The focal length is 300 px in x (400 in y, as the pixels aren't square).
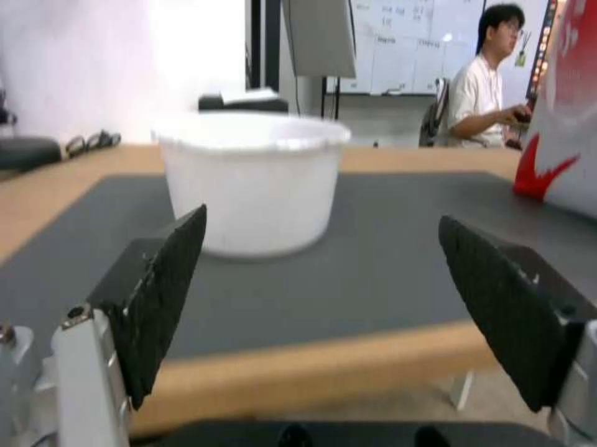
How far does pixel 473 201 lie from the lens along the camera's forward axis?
1.713ft

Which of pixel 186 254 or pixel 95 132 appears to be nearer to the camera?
pixel 186 254

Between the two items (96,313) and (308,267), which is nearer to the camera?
(96,313)

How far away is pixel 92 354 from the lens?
6.6cm

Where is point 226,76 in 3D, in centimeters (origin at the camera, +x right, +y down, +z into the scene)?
(-18.6, -28.9, 78.3)

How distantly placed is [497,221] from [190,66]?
28.03 inches

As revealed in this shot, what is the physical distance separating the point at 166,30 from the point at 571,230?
33.76 inches

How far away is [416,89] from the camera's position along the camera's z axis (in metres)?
3.051

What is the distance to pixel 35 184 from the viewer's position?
481 millimetres

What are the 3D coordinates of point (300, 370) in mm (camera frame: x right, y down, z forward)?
(2, 76, 209)

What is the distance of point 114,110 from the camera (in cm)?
74.2

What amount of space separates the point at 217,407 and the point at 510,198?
0.583 m

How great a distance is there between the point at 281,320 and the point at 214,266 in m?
0.097

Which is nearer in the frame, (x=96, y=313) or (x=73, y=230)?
(x=96, y=313)

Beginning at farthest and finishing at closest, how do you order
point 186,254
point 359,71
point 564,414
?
point 359,71
point 186,254
point 564,414

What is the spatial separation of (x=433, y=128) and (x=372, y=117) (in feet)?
3.483

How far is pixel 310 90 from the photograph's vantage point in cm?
296.5

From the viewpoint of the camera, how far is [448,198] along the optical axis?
1.732ft

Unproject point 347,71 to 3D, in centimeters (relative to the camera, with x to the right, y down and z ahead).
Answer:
(29.6, -69.4, 182.2)

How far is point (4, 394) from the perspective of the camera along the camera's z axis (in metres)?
0.066

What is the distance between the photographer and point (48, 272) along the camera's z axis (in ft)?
0.927

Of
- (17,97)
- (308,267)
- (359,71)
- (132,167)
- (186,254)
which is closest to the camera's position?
(186,254)

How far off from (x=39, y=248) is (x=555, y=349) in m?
0.416
